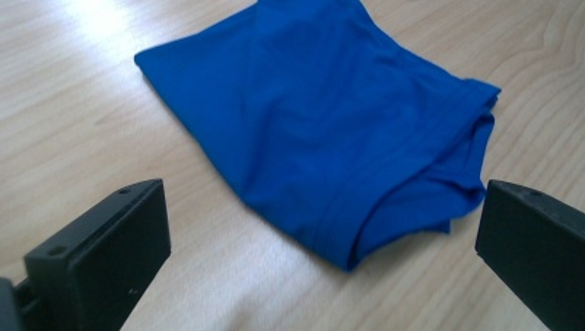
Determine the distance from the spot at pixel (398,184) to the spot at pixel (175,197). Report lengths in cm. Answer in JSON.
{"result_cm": 12.0}

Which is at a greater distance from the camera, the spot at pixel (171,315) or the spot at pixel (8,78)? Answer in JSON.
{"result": "spot at pixel (8,78)"}

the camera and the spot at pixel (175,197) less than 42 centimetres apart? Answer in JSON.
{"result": true}

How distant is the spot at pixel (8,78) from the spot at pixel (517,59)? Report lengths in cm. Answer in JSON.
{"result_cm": 38.2}

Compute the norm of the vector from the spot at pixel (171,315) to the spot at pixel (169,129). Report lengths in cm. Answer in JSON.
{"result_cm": 11.3}

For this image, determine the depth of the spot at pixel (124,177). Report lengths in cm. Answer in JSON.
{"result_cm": 18.4}

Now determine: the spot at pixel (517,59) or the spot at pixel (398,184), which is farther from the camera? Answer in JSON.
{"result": "spot at pixel (517,59)"}

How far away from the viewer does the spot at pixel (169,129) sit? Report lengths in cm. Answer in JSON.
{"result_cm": 20.4}

